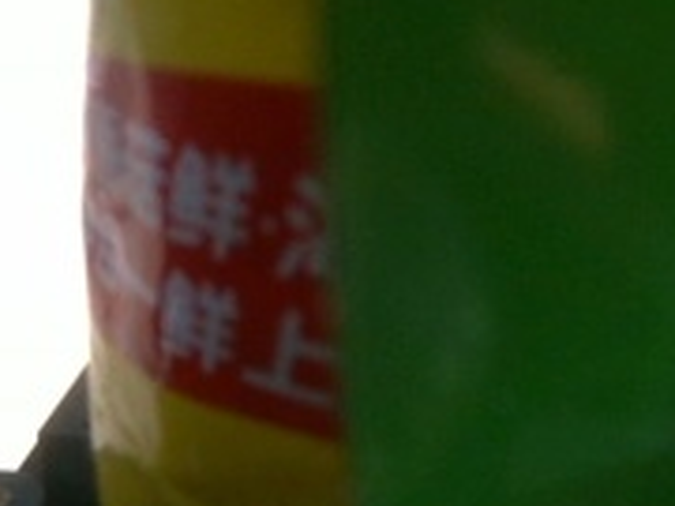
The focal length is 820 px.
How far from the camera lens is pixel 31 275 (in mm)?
286

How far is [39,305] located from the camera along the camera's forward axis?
277mm

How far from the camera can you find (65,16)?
1.491ft

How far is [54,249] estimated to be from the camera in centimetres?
30.3
